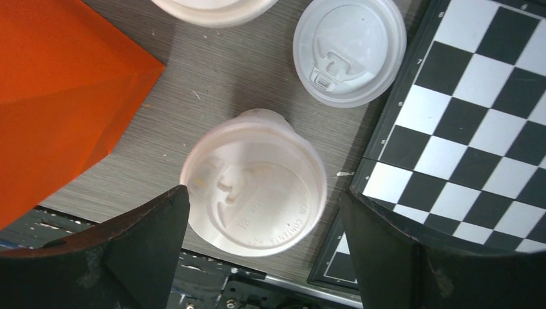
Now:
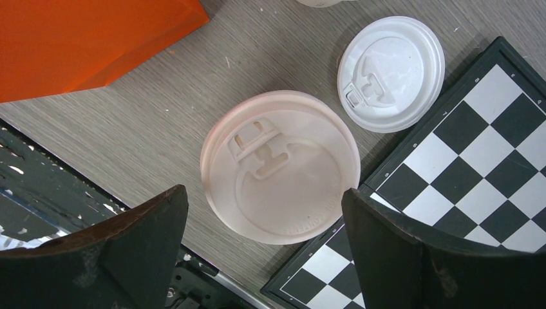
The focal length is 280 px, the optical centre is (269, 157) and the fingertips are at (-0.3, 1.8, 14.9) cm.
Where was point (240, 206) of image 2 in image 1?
[225, 233]
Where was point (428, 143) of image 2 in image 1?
[414, 96]
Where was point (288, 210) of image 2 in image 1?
[270, 226]
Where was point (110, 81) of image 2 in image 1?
[110, 149]
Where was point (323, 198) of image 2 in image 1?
[295, 204]
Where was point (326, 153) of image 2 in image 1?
[281, 167]
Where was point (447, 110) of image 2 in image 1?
[421, 57]
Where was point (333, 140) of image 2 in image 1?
[281, 155]
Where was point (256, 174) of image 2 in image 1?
[227, 202]
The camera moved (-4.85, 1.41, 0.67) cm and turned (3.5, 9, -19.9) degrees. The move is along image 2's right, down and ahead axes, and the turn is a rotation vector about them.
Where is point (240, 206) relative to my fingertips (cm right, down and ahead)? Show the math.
Match in image 1: (225, 233)
Lens distortion: small
With the camera's turn undone = (225, 233) rotated by (-3.5, -9, 19.9) degrees = (150, 227)
Parallax in x = 150 − 240 = -90 px
Pixels from centre = 150 − 269 = -119 px
Depth = (focal length × move right − pixels from centre × move ahead) / parallax = (280 × (-4.85) − (-119) × 0.67) / (-90) = (-1358 − (-79.73)) / (-90) = -1278.27 / (-90) = 14.2 cm
Right of the camera = (x − centre x) × depth / focal length = (240 − 269) × 14.2 / 280 = -1.5 cm
Down from the camera = (y − centre y) × depth / focal length = (206 − 157) × 14.2 / 280 = 2.5 cm
From the fingertips = (right, down, depth) − fingertips = (-1.5, 2.5, 14.2) − (-0.3, 1.8, 14.9) = (-1.2, 0.7, -0.7) cm
If I closed now, would that point be between the fingertips? yes
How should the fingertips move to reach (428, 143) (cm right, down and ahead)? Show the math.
Match in image 1: (414, 96)
Lens distortion: small
With the camera's turn undone = (414, 96) rotated by (-3.5, -9, 19.9) degrees = (370, 159)
Parallax in x = 370 − 428 = -58 px
Pixels from centre = 370 − 269 = 101 px
Depth = (focal length × move right − pixels from centre × move ahead) / parallax = (280 × (-4.85) − 101 × 0.67) / (-58) = (-1358 − 67.67) / (-58) = -1425.67 / (-58) = 24.6 cm
Right of the camera ≈ 14.1 cm
Down from the camera ≈ -1.3 cm
From the fingertips = (right, down, depth) − fingertips = (14.1, -1.3, 24.6) − (-0.3, 1.8, 14.9) = (14.4, -3.1, 9.7) cm
If I closed now, would that point be between the fingertips? no
